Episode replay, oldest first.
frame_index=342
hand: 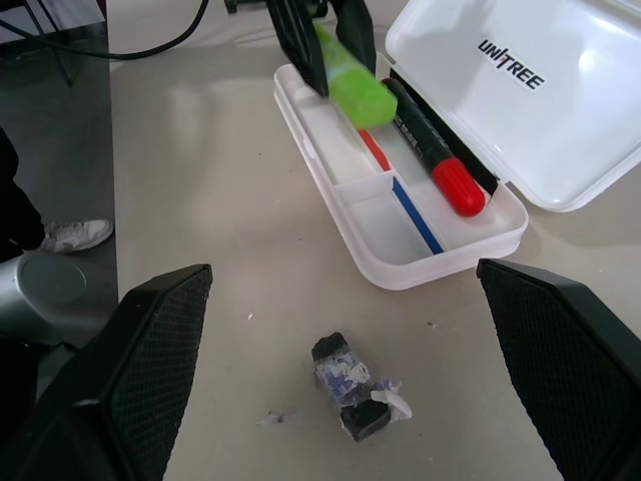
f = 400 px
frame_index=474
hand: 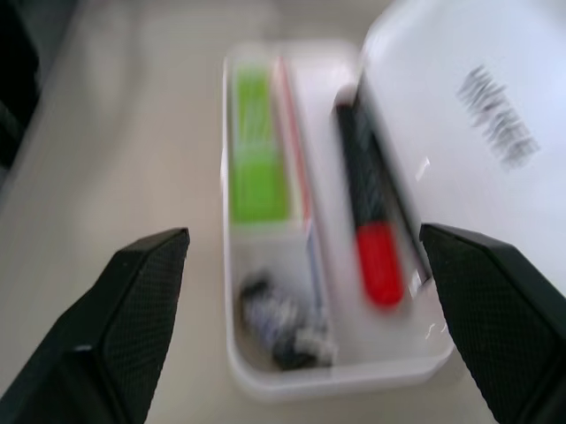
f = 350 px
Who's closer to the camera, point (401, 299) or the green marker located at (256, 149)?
Pretty sure it's point (401, 299).
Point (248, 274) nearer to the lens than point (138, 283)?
no
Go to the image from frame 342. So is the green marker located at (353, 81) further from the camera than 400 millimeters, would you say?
no
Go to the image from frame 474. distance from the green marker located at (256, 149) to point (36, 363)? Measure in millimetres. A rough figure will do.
Just about 166 millimeters.
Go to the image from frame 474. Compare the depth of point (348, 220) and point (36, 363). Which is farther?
It's point (348, 220).
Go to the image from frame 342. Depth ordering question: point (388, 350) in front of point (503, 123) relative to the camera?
yes
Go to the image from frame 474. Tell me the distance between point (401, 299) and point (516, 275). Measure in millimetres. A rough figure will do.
Looks like 99 millimeters.
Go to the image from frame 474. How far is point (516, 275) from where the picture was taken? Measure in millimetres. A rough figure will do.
Maybe 66 millimeters.
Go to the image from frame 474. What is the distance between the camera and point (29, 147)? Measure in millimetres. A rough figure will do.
The depth is 214 millimeters.
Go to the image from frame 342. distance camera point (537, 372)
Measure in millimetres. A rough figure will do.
Depth: 76 millimeters.
